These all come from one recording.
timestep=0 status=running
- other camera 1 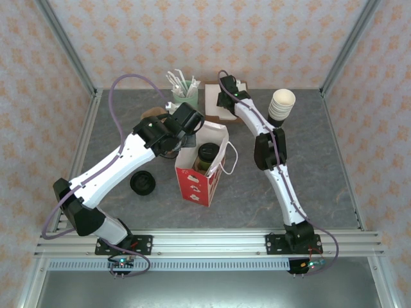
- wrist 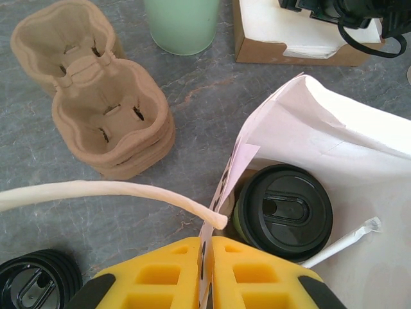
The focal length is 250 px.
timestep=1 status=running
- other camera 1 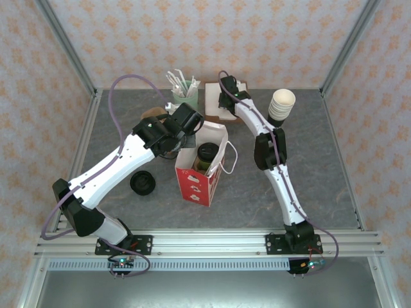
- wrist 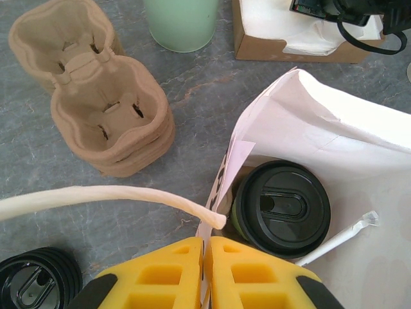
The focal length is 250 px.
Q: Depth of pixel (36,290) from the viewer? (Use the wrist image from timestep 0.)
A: 10.8 inches.
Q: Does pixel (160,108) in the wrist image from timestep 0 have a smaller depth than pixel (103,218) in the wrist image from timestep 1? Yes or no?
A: Yes.
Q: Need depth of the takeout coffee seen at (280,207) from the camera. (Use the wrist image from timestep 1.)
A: 8.5 inches.
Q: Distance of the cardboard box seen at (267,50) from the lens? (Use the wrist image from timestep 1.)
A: 14.4 inches.
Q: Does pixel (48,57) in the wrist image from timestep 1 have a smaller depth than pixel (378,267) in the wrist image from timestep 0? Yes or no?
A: No.
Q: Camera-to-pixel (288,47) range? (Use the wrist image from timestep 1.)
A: 14.0 inches.
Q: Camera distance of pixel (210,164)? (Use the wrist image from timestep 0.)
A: 14.1 inches.
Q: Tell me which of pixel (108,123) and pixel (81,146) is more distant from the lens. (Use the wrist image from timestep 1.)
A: Pixel (108,123).
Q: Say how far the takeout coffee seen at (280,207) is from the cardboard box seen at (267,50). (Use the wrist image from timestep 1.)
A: 9.8 inches.
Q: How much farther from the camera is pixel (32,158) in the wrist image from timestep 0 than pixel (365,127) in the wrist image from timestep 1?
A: 8.3 inches.
